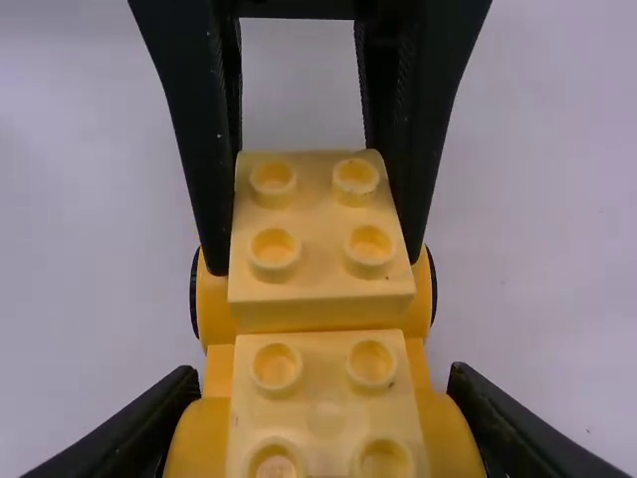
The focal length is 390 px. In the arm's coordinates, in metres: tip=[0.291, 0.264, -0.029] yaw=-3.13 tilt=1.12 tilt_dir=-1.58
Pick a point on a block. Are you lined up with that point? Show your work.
Block: pixel (323, 407)
Spot straight below the gripper: (322, 386)
Gap right in the image ~ -0.001 m
Gap up in the image ~ -0.013 m
Image right, in the arm's axes = (cos(yaw), sin(yaw)) = (cos(-3.13), sin(-3.13)) = (-1.000, -0.012)
Image up, in the arm's axes = (-sin(yaw), cos(yaw)) = (0.012, -1.000)
Move = gap right * image right + gap up * image up = -0.001 * (-1.000, -0.012) + (-0.013) * (0.012, -1.000) = (0.001, 0.013) m
Target = tip + move = (0.291, 0.264) + (0.001, 0.013) = (0.292, 0.277) m
Distance to move = sqrt(0.001**2 + 0.013**2) = 0.013 m
Lined up (within 0.02 m)? 0.013 < 0.02, so yes
